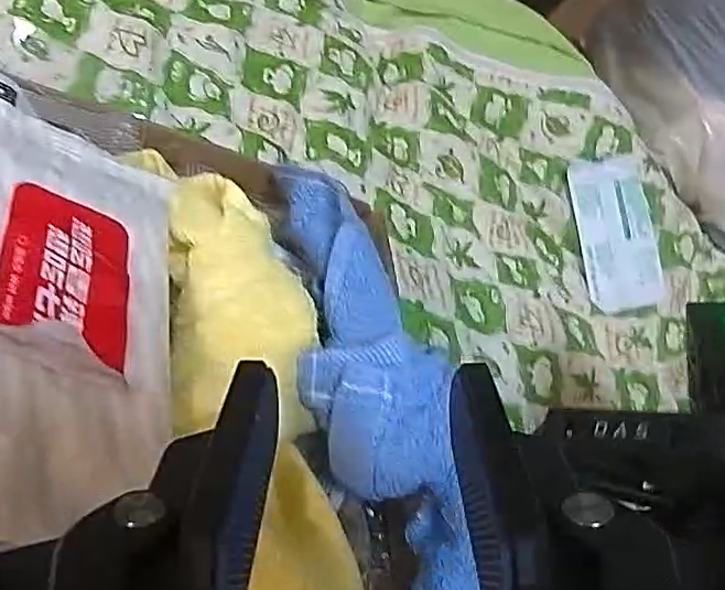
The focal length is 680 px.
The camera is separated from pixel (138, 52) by 0.314 m.
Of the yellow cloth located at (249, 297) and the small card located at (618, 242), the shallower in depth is the yellow cloth.
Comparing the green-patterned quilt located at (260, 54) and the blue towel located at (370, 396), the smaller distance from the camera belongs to the blue towel.
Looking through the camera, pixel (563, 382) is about 0.402 m away.
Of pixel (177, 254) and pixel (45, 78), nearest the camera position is pixel (177, 254).
